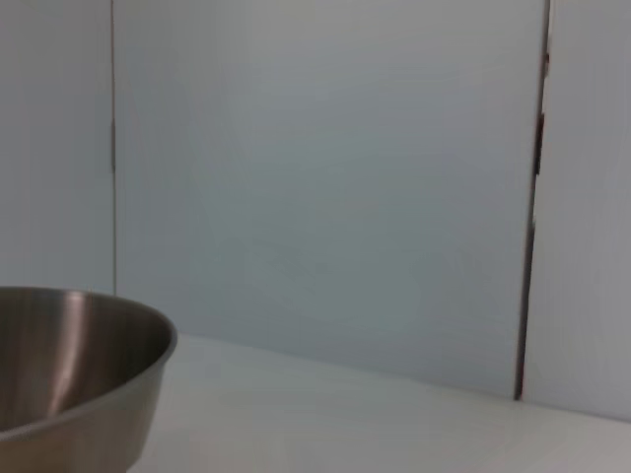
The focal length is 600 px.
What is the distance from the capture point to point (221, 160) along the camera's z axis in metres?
0.559

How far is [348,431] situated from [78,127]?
1.349 feet

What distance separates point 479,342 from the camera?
47.3 cm

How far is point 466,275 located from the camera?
47.0 cm

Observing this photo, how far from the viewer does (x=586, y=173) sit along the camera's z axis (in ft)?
1.380

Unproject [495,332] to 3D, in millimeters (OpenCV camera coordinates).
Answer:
(135, 74, 466)

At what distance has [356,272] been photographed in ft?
1.683

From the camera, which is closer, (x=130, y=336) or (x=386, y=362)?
(x=130, y=336)

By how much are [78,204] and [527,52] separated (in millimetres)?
460

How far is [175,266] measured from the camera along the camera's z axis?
60.5 cm

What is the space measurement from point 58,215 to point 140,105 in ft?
0.508

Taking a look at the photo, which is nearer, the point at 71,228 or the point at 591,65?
the point at 591,65

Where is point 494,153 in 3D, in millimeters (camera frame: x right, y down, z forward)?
(128, -63, 446)

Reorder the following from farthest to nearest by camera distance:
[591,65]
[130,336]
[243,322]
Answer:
[243,322] → [591,65] → [130,336]

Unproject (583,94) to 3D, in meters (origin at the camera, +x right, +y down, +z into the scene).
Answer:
(0.179, -0.099, 0.413)

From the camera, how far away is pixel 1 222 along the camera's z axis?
2.183ft

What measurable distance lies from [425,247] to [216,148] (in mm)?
218

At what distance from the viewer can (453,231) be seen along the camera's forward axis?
0.469 m

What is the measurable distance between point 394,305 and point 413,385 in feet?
0.219

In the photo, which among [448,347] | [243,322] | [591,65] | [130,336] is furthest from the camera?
[243,322]

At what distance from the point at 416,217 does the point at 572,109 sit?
0.137 metres

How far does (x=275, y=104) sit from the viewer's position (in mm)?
523
